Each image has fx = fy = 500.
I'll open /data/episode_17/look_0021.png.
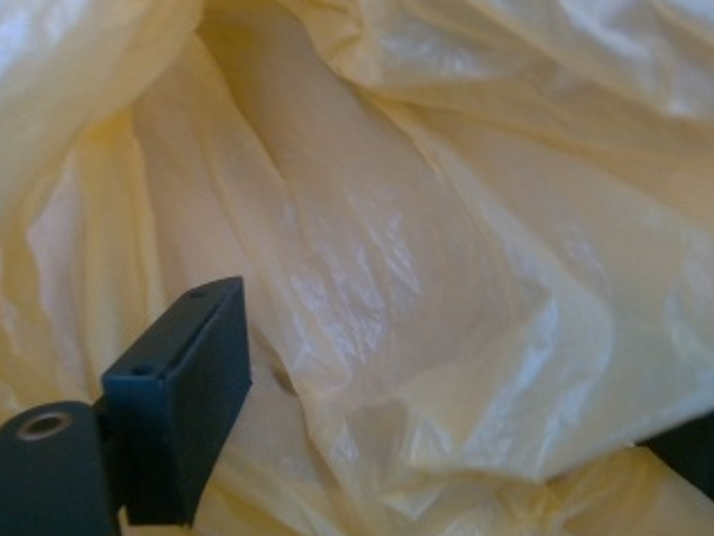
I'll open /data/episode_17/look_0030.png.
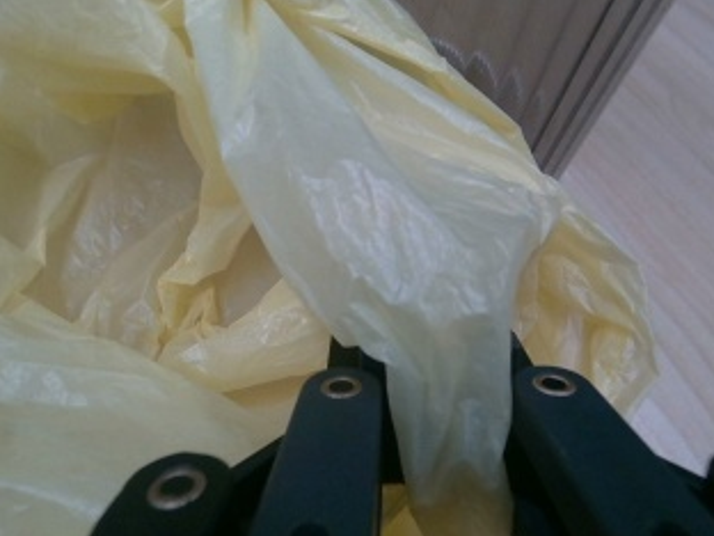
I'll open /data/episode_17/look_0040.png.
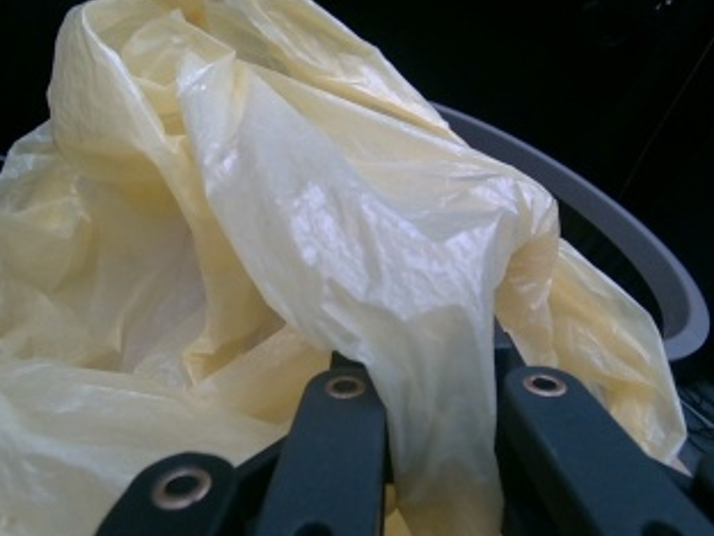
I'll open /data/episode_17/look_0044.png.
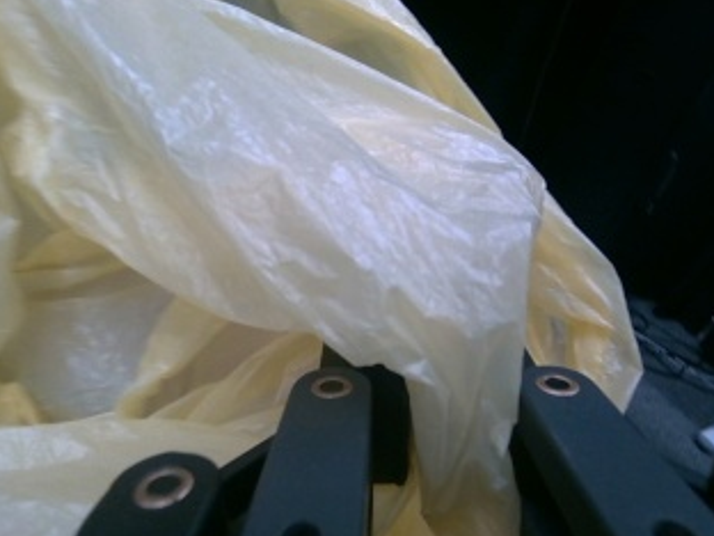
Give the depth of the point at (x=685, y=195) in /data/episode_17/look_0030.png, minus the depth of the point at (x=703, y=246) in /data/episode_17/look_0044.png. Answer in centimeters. -153.8
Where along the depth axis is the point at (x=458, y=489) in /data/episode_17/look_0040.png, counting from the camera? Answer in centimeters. 7.5
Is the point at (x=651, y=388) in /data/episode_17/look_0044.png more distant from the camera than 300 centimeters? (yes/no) No.
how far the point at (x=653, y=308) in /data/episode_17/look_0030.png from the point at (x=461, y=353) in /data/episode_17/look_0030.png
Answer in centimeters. 16.1
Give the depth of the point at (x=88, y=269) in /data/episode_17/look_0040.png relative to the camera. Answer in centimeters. 19.2
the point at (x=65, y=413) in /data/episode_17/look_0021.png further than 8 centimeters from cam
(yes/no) No.
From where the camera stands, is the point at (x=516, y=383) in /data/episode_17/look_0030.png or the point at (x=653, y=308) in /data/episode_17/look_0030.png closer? point at (x=516, y=383) in /data/episode_17/look_0030.png
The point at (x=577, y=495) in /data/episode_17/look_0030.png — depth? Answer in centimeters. 5.2
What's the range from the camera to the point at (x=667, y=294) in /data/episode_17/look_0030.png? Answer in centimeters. 20.4
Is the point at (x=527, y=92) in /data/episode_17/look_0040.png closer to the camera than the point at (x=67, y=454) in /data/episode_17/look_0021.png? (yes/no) No.
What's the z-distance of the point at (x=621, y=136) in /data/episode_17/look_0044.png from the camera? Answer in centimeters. 140.4
